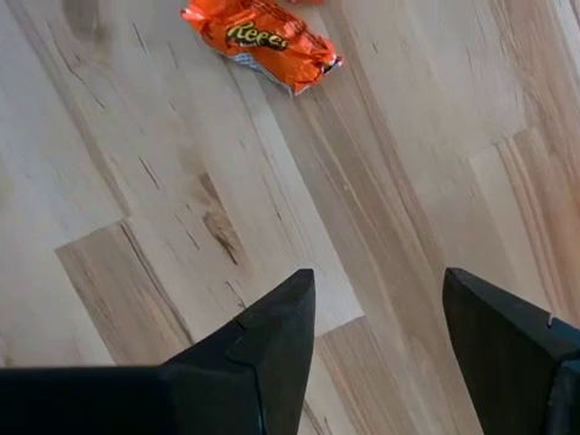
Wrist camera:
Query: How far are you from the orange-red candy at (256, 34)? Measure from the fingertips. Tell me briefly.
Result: The straight-line distance between the gripper tips and the orange-red candy at (256, 34) is 140 millimetres.
